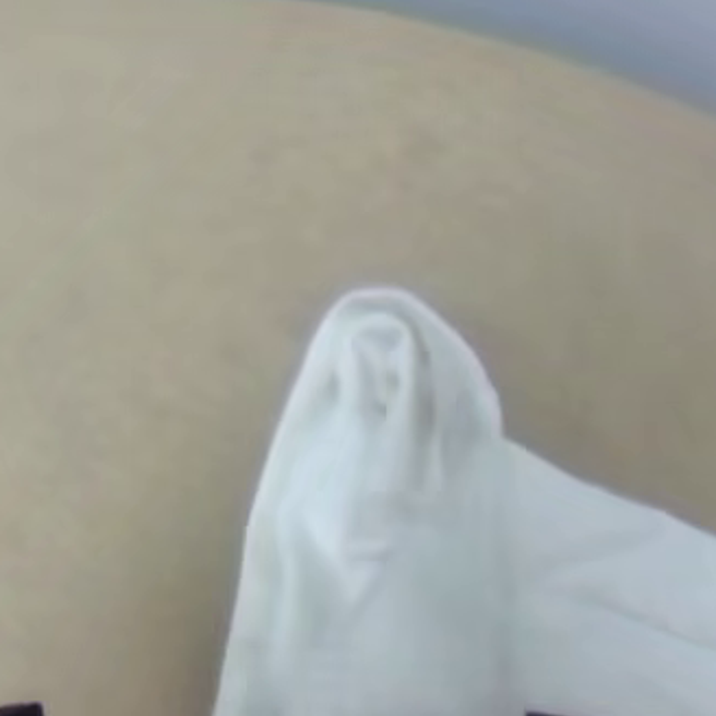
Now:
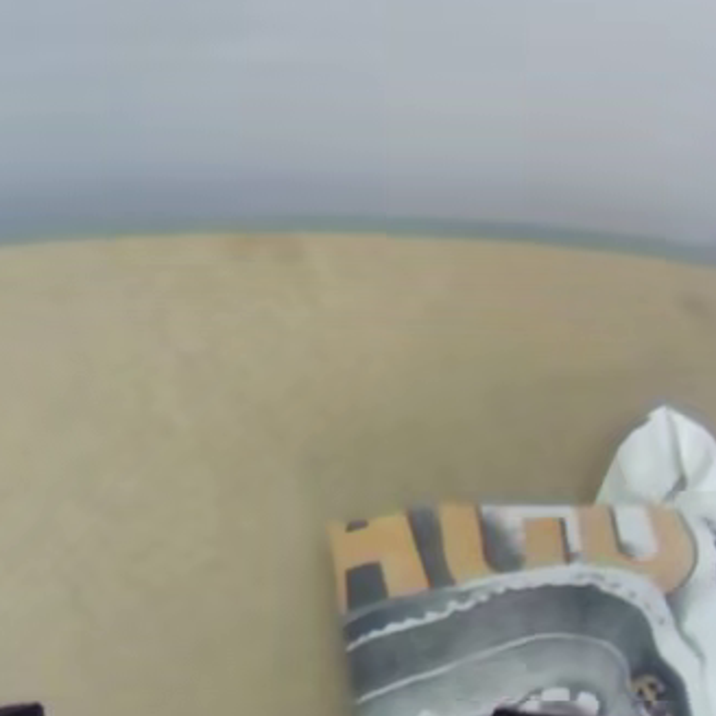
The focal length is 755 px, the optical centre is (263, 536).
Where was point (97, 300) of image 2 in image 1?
out of view
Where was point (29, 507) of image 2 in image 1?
out of view
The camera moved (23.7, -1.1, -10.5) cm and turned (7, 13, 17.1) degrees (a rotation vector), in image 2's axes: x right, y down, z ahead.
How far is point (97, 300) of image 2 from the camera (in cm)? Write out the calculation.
Match in image 1: out of view, so can't triangulate
Depth by eye ≈ 36.8 cm
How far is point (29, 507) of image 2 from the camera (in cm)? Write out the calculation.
Match in image 1: out of view, so can't triangulate
Depth by eye ≈ 31.9 cm
